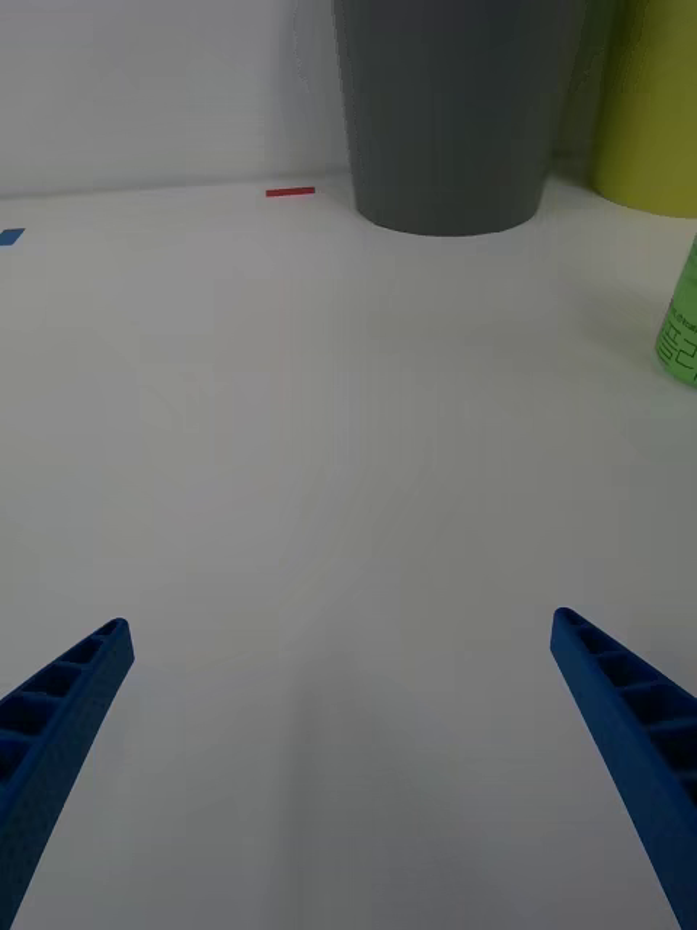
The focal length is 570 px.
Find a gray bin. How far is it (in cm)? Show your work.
Location: (436, 118)
Edge pixels: (346, 117), (558, 117)
Size in the image = 558 - 346 = 212 px
Actual size: about 15.2 cm
Depth = focal length * actual size / size in the image = 570 * 15.2 / 212 = 40.9 cm
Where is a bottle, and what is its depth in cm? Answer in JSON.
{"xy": [671, 356], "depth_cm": 28.6}
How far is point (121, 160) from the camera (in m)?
0.54
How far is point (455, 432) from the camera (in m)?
0.27
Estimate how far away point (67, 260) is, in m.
0.44
